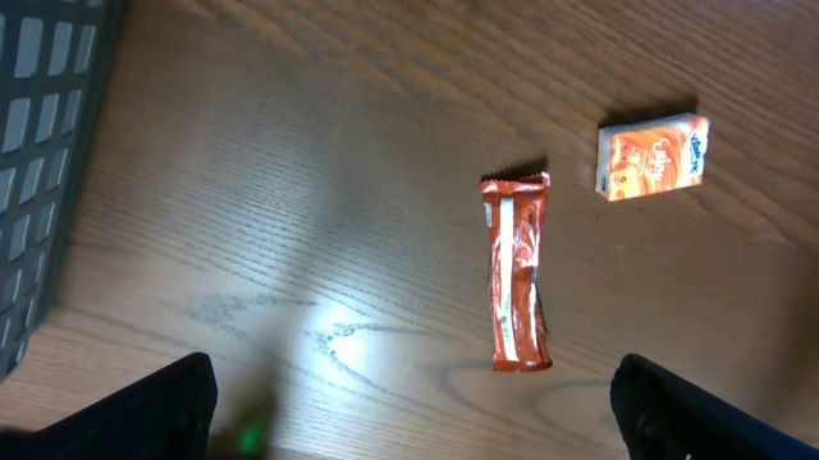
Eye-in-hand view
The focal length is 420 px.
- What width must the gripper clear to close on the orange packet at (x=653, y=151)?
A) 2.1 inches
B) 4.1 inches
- A
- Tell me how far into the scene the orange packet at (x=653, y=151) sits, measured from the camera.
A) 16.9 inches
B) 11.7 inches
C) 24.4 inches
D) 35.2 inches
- B
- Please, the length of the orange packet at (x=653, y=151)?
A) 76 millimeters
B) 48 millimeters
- A
